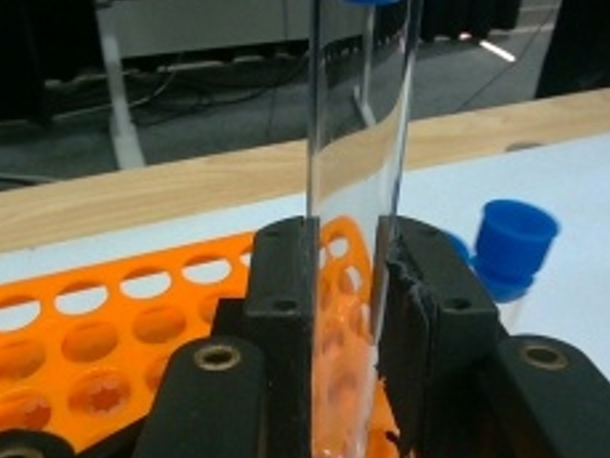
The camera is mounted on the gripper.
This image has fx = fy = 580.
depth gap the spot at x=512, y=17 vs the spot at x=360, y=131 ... 239 centimeters
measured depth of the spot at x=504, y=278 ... 13 centimeters
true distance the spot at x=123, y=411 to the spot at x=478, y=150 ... 35 centimeters
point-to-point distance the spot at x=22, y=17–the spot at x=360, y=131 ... 148 centimeters
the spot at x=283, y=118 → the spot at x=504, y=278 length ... 172 centimeters
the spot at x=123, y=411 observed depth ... 16 centimeters
